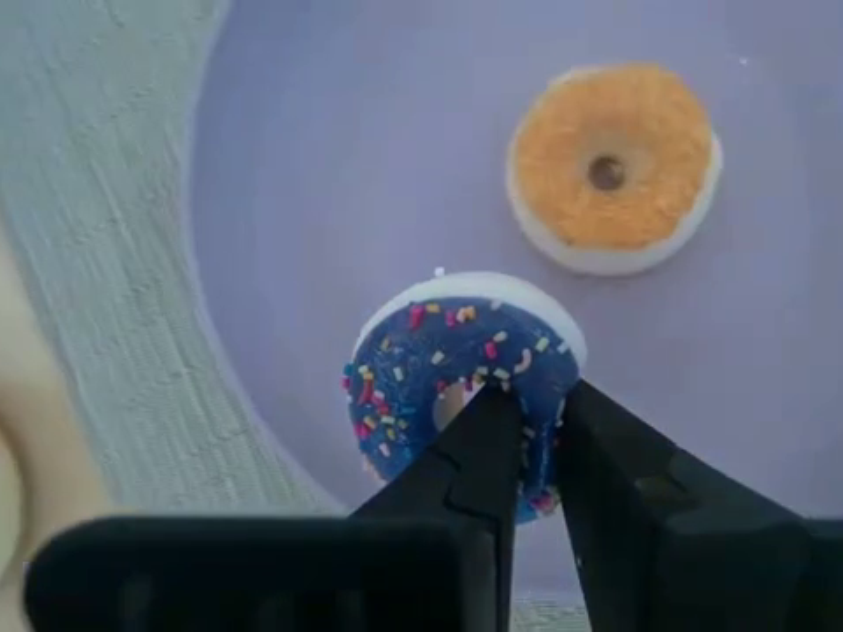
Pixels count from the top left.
> Dragging the plate at [806, 348] to the right in the image: away from the centre or toward the centre?
a. toward the centre b. away from the centre
b.
> If you read the photo like a line of Hebrew text, does the plate at [806, 348] come after or before the middle?
a. before b. after
a.
